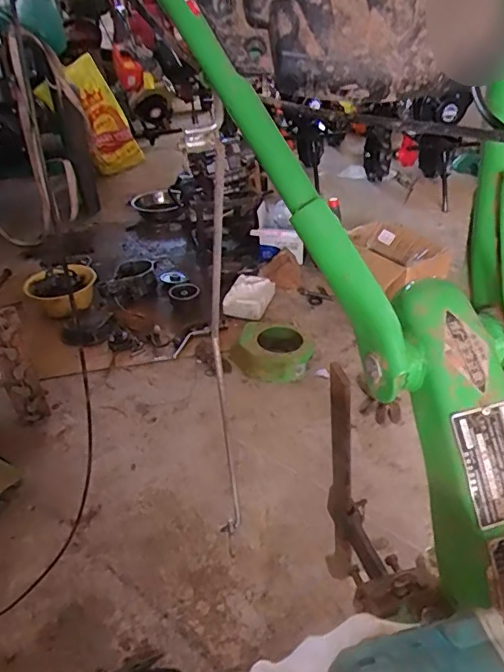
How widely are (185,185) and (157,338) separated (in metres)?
0.574

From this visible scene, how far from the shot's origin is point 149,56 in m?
2.157

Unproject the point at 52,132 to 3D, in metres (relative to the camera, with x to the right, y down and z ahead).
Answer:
(-0.675, -0.690, 1.681)

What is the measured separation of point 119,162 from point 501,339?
1951 mm

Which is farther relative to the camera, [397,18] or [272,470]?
[272,470]

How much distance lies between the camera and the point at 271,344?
4.480 ft

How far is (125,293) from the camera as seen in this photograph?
1.520 meters

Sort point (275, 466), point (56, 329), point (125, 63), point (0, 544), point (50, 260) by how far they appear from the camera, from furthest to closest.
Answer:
point (125, 63) → point (50, 260) → point (56, 329) → point (275, 466) → point (0, 544)

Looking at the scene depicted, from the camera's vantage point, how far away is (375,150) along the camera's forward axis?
228.3 cm

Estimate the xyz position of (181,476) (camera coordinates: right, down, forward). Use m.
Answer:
(-0.159, 0.316, 1.117)

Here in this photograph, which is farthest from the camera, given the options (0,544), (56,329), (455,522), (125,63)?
(125,63)

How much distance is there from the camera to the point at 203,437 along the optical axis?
1190 millimetres

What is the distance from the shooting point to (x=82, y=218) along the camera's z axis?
1.793m

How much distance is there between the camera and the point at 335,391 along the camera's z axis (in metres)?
0.601

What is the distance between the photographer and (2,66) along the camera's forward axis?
1267mm

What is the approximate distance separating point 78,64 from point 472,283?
1.841m

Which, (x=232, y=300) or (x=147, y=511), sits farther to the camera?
(x=232, y=300)

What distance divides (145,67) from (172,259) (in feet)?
3.293

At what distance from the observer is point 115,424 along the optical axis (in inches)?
48.00

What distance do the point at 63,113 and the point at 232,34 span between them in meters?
1.292

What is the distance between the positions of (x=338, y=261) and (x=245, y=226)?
1.414 metres

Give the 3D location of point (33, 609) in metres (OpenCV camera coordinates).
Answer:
(-0.400, 0.502, 0.910)

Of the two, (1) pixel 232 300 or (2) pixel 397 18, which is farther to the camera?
(1) pixel 232 300
